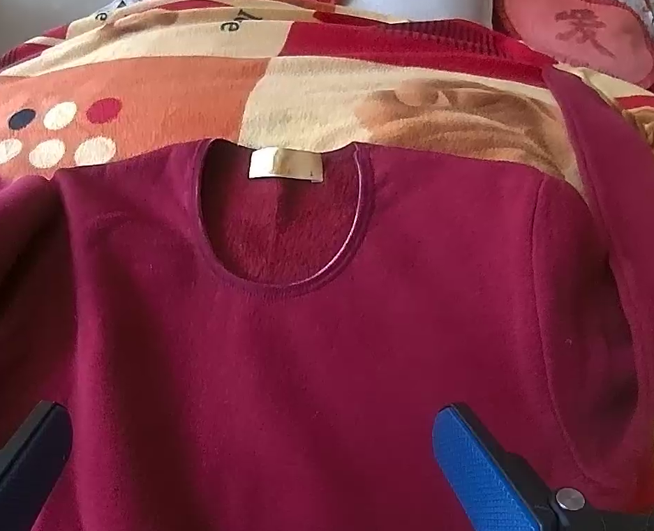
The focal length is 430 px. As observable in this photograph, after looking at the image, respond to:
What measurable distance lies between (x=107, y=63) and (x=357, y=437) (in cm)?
39.6

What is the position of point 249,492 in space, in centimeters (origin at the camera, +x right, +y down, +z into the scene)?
(-2.9, 9.5, 15.9)

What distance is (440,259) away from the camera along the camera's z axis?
0.228 metres

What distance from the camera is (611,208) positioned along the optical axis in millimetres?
243

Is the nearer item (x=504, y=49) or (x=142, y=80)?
(x=142, y=80)

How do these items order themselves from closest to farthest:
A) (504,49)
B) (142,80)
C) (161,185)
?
(161,185)
(142,80)
(504,49)

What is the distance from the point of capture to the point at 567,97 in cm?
32.1

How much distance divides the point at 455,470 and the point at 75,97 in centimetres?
39.5

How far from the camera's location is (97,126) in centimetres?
30.0

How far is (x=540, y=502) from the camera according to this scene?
6.9 centimetres

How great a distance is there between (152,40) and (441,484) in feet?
1.426

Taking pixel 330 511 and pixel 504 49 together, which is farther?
pixel 504 49

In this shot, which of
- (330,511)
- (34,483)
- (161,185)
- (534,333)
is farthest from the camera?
(161,185)

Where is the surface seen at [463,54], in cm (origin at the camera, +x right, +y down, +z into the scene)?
(13.8, -19.9, 36.3)

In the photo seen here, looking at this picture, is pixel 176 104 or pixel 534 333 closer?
pixel 534 333

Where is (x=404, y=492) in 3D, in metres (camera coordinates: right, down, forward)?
(0.036, 0.093, 0.161)

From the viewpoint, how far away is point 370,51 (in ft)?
1.175

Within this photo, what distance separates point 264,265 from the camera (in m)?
0.239

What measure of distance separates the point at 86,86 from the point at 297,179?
238 mm

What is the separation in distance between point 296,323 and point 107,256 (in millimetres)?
114

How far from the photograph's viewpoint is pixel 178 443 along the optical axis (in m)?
0.169

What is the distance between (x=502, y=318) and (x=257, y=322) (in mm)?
125

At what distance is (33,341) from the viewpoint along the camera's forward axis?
190 millimetres
